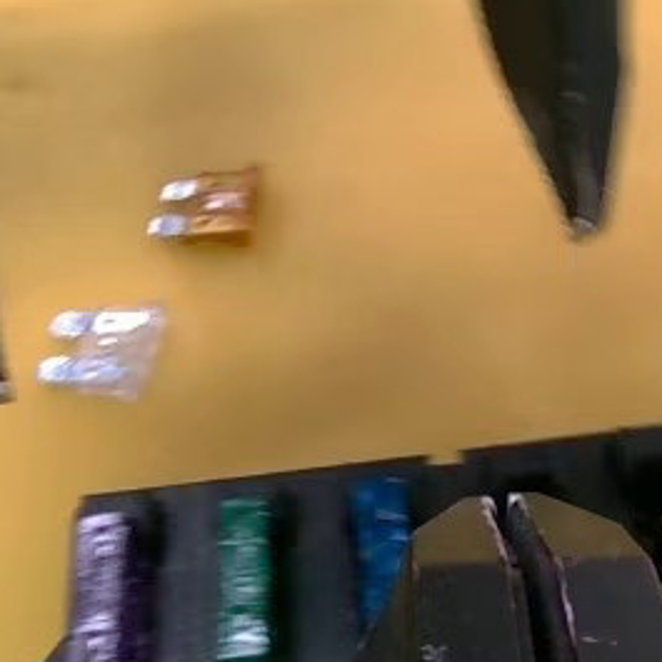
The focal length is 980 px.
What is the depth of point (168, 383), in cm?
15.4
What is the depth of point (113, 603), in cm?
11.0
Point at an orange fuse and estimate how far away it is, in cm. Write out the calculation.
Pixel: (208, 203)
Endpoints: (158, 206), (256, 206)
Apparent size = 256 − 158 = 98 px
Real size ≈ 1.8 cm
Depth = focal length × real size ÷ apparent size = 980 × 1.8 ÷ 98 = 18.0 cm
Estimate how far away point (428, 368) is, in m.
0.153
